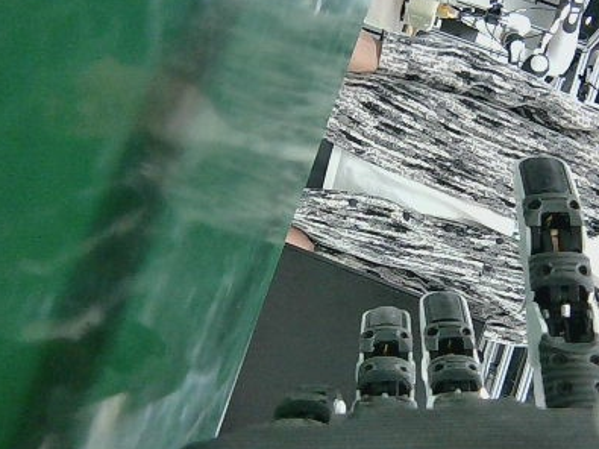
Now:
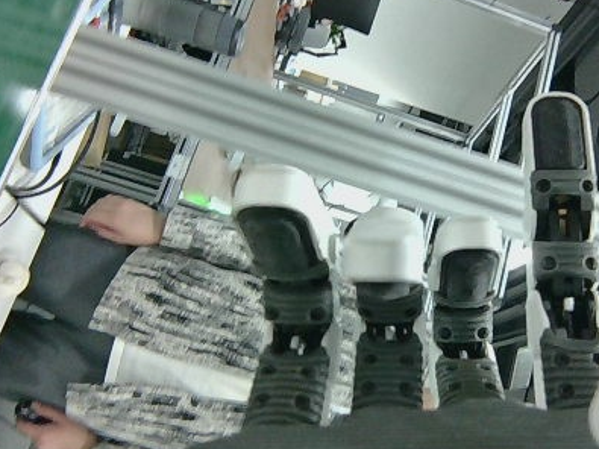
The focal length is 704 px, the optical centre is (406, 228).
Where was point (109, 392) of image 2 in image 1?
[327, 198]
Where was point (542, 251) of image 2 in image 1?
moved
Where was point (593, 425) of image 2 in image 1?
on the gripper
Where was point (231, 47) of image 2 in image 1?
out of view
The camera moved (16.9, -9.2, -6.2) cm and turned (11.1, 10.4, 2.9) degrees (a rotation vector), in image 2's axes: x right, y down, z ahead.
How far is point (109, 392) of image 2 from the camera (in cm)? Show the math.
Same point in image 1: (327, 198)
Lens distortion: small
Without the rotation = (327, 198) rotated by (-11.1, -10.4, -2.9) degrees = (193, 345)
Disparity in x = 193 - 109 = 84 px
Pixels from centre = 193 - 406 = -213 px
Depth = (focal length * move right - pixels from centre * move ahead) / disparity = (704 * 16.9 - (-213) * (-6.2)) / 84 = (11897.6 - 1320.6) / 84 = 10577 / 84 = 125.9 cm
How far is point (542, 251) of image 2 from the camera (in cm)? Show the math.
Same point in image 1: it moved, so can't triangulate
Depth: about 18.8 cm
